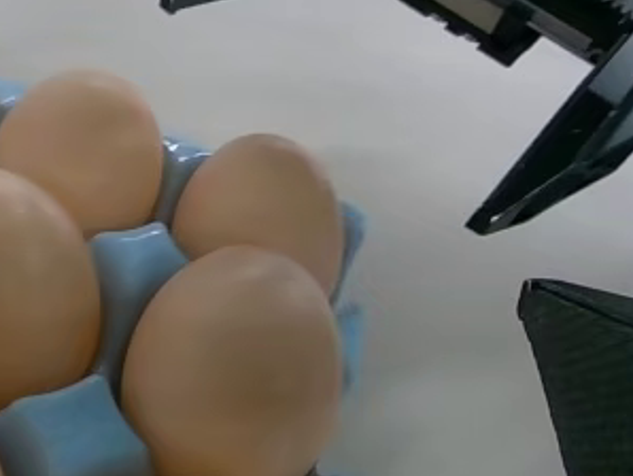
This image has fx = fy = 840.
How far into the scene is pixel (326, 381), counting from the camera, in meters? 0.167m
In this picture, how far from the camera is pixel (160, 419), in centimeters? 15.7cm
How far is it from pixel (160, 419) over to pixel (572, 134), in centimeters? 10.3cm
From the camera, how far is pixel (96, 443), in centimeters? 14.9cm
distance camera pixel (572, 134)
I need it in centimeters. 18.4cm
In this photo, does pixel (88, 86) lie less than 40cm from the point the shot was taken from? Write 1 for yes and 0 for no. 1
